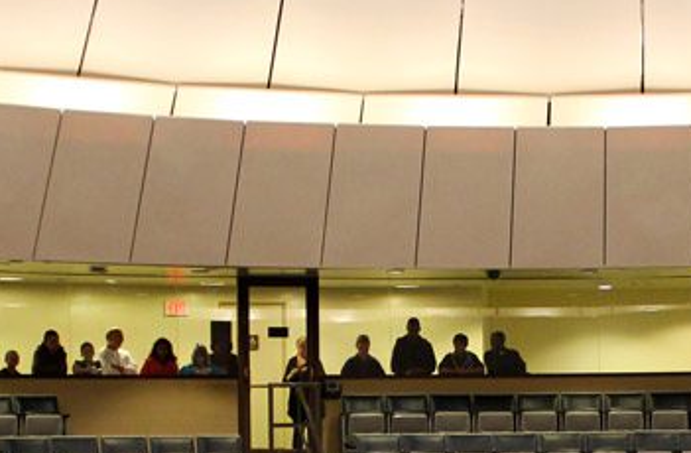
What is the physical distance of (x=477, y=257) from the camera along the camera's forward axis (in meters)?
24.4

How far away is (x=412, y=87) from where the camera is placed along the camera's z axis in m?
25.9

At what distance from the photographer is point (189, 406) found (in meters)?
24.6

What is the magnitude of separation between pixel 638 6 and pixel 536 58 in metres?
1.47

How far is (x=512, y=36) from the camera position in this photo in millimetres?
25492

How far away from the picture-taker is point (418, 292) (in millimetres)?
25318

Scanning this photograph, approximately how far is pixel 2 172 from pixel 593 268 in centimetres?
736

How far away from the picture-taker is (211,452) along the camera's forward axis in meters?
22.4

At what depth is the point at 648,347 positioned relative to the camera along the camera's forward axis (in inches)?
1005

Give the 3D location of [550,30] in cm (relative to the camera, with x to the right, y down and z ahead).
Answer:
(264, -253, 2541)

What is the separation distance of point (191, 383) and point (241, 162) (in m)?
2.92

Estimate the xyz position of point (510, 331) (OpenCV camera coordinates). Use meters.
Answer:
(2.14, 1.37, 25.48)

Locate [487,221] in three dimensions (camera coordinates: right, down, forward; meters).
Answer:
(1.76, -0.06, 24.40)

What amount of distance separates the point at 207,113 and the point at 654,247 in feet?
19.5

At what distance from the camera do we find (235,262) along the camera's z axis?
23933 millimetres

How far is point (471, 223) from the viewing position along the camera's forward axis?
24.4 m

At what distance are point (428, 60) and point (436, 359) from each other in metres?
3.90

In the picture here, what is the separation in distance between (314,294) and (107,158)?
3.44m
